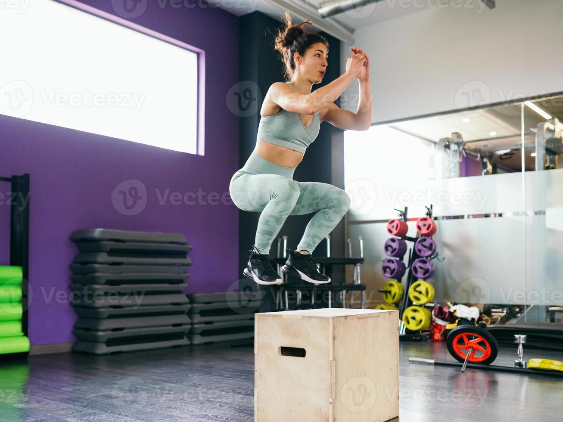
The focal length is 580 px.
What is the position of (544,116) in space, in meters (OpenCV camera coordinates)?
(2.72, -0.97, 5.99)

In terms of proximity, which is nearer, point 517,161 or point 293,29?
point 293,29

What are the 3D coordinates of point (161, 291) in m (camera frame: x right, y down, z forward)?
(-1.06, 0.71, 5.11)

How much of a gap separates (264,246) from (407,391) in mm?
1370

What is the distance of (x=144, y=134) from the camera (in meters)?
5.57

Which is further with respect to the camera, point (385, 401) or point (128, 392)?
point (128, 392)

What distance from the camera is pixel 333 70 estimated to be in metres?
7.26

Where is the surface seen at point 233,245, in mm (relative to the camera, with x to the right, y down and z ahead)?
(-532, 382, 6349)

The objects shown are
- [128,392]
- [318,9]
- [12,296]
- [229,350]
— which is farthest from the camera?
[318,9]

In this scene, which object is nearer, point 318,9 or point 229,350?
point 229,350

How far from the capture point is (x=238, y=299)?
19.0 feet

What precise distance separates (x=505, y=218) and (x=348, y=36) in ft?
9.55

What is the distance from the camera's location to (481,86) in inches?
248

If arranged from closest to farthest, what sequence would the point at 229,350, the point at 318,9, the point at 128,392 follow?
the point at 128,392 < the point at 229,350 < the point at 318,9

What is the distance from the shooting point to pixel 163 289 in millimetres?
5052

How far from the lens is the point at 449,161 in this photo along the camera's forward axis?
21.5ft

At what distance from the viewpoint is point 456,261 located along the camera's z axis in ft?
21.0

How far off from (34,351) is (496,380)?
338 centimetres

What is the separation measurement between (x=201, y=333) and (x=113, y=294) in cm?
110

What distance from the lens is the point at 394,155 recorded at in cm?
694

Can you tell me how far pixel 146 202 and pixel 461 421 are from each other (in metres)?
3.79

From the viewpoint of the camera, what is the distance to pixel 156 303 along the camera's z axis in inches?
196

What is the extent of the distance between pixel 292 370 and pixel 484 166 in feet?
15.5
